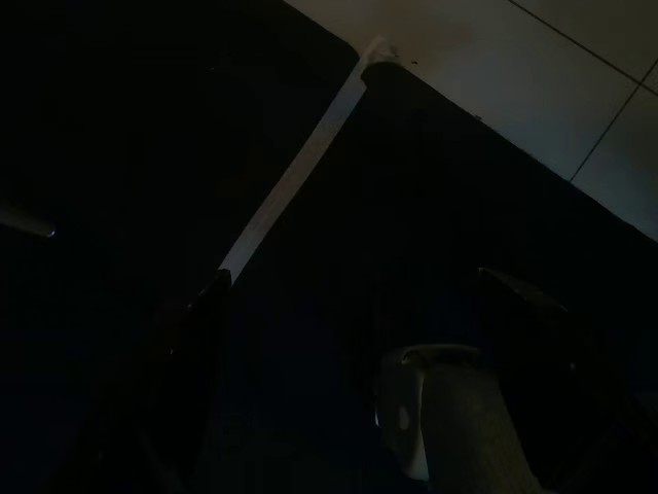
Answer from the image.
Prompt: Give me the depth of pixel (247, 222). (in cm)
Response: 61.6 cm

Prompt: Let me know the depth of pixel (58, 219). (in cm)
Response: 62.9 cm

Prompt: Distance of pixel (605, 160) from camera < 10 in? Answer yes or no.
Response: No

